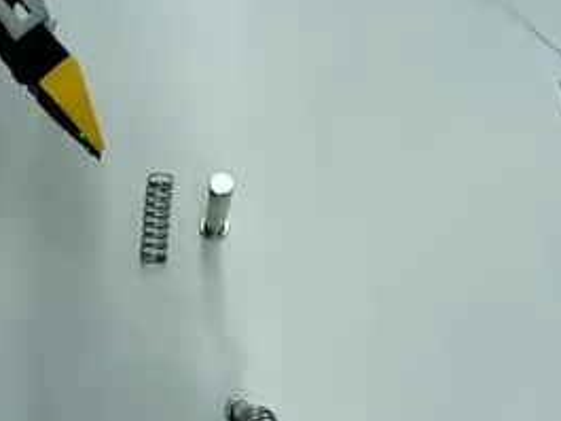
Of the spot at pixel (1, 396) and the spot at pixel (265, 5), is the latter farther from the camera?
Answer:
Yes.
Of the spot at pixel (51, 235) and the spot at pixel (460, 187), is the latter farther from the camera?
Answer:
Yes.
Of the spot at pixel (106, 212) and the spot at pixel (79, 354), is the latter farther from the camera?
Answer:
No.
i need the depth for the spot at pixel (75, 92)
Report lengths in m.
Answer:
Approx. 0.179m.
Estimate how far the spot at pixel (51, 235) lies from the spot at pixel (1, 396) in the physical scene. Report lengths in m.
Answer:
Approx. 0.098m.
